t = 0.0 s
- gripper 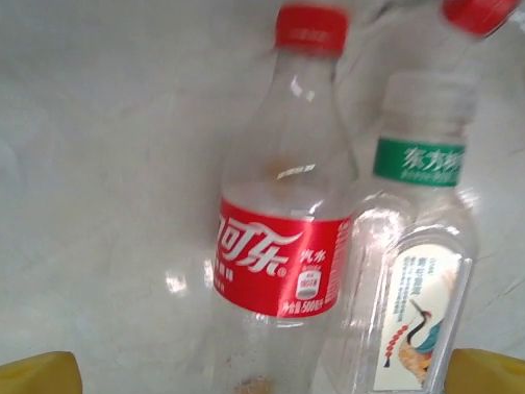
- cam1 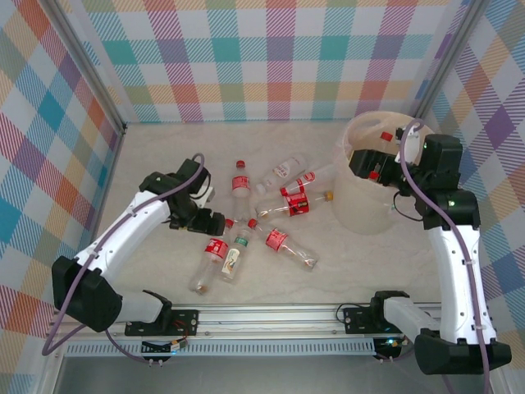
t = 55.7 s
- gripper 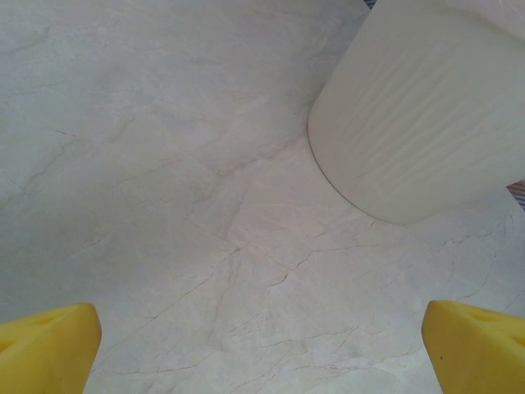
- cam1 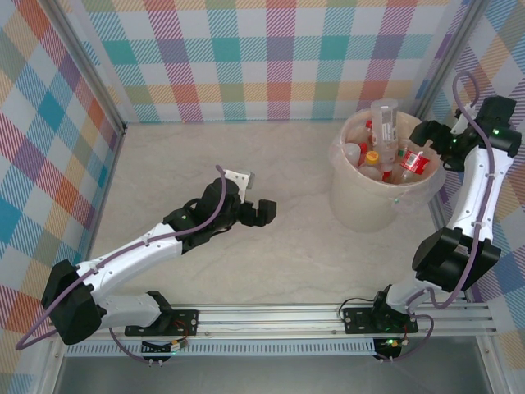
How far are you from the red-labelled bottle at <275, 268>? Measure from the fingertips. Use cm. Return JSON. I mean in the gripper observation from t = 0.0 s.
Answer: {"answer_cm": 7.8}
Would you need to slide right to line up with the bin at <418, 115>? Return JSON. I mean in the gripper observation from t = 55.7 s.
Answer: {"answer": true}
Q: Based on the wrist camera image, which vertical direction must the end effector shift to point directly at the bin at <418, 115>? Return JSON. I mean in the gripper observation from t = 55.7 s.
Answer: {"answer": "up"}
